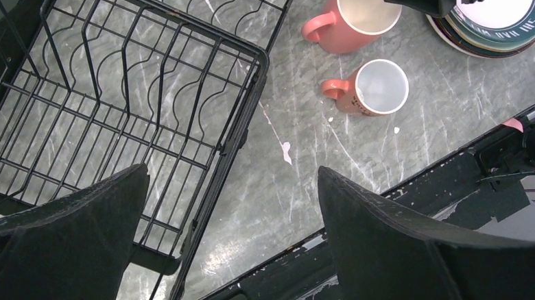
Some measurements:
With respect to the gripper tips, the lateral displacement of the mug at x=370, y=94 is nineteen centimetres to the right.
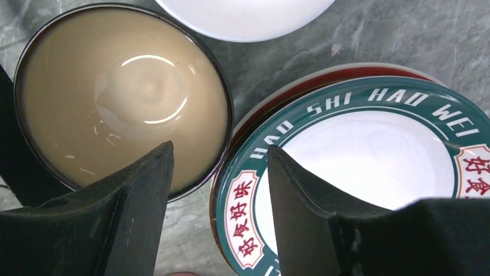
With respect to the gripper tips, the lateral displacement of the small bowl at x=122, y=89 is eight centimetres to the left.
